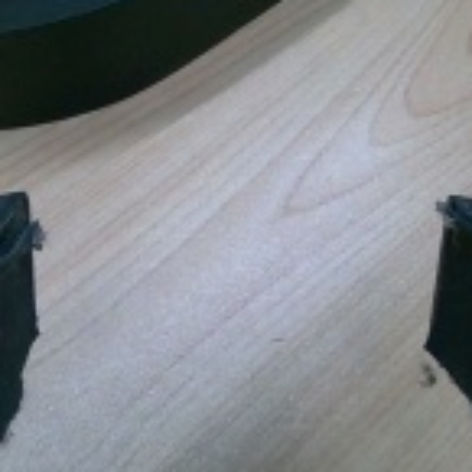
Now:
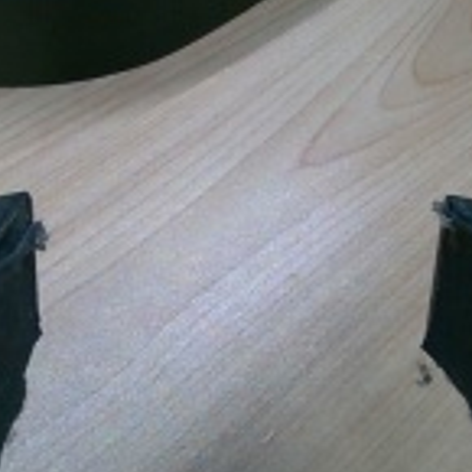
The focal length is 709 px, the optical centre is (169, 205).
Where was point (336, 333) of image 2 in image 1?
[326, 406]
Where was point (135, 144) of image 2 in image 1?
[106, 193]
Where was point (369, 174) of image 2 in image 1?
[360, 219]
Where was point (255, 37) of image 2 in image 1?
[236, 68]
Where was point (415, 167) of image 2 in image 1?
[409, 210]
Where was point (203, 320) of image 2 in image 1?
[179, 394]
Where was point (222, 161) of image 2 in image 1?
[201, 208]
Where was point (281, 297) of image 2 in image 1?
[265, 365]
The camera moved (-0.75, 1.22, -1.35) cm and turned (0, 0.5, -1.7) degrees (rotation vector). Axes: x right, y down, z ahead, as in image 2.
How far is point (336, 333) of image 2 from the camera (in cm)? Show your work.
In image 1: (326, 406)
Lens distortion: small
Corrected for the turn = (326, 406) rotated by (0, -0.5, 1.7) degrees = (314, 410)
Parallax in y = 410 − 333 = 77 px
Pixels from centre = 410 − 205 = 205 px
Depth = (focal length × move down − pixels from centre × move ahead) / parallax = (709 × 1.22 − 205 × (-1.35)) / 77 = (864.98 − (-276.75)) / 77 = 1141.73 / 77 = 14.8 cm
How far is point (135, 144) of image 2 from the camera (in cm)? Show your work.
In image 1: (106, 193)
Lens distortion: small
Corrected for the turn = (106, 193) rotated by (0, -0.5, 1.7) degrees = (100, 191)
Parallax in y = 191 − 144 = 47 px
Pixels from centre = 191 − 205 = -14 px
Depth = (focal length × move down − pixels from centre × move ahead) / parallax = (709 × 1.22 − (-14) × (-1.35)) / 47 = (864.98 − 18.9) / 47 = 846.08 / 47 = 18.0 cm
